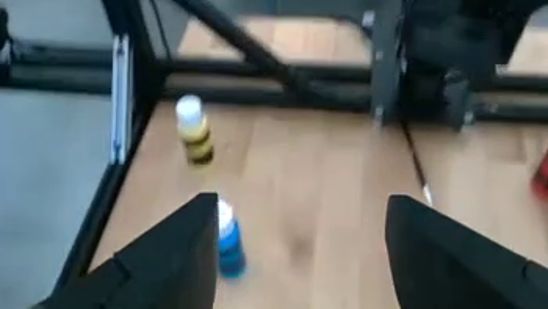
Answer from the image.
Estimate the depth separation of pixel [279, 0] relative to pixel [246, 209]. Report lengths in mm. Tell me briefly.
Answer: With pixel [246, 209] set to zero depth, pixel [279, 0] sits at 1536 mm.
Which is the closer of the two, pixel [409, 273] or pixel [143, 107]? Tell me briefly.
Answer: In the comparison between pixel [409, 273] and pixel [143, 107], the closer to the camera is pixel [409, 273].
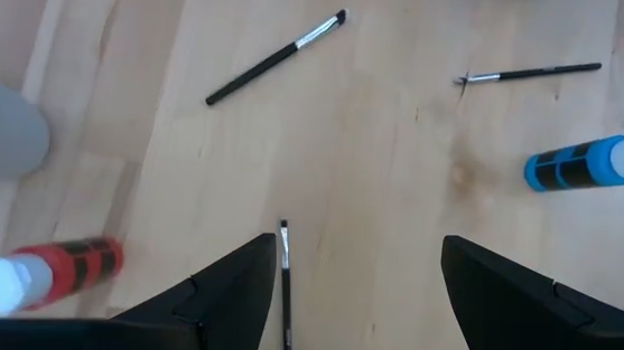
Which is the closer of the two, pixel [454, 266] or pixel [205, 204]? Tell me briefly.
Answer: In the comparison between pixel [454, 266] and pixel [205, 204], the closer to the camera is pixel [454, 266].
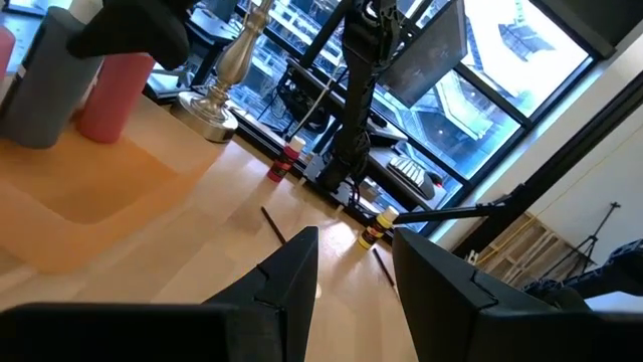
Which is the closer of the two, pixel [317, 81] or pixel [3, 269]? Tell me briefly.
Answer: In the comparison between pixel [317, 81] and pixel [3, 269], the closer to the camera is pixel [3, 269].
